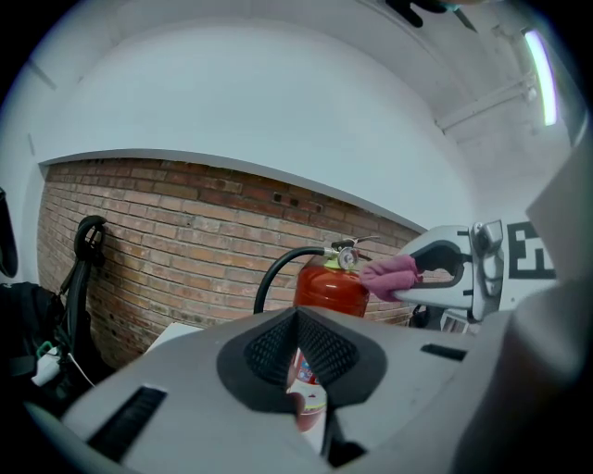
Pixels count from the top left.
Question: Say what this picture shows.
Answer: A wide-angle view past a gripper's dark jaws shows a red fire extinguisher in front of a brick wall, with a second gripper-like device holding a pink cloth beside it.

Question: what depth is the spot at 378,189 at
Give it in cm.
Answer: It's roughly 55.3 centimeters from the lens.

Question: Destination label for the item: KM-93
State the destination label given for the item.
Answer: The destination label is KM-93.

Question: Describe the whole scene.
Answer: A fisheye camera looks over a grey gripper with black textured jaws toward a low brick wall with a white wall above it. A red extinguisher with a black hose and a gauge stands near the middle, and a pink cloth is held by another pale device on the right. Dark items sit on the left, and a bright tube light shines at the upper right.

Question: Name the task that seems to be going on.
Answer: Possibly wiping a fire extinguisher with a cloth

Question: Let me know the depth of the cloth at 388,275. Give it in cm.
Answer: That's 14.2 centimeters.

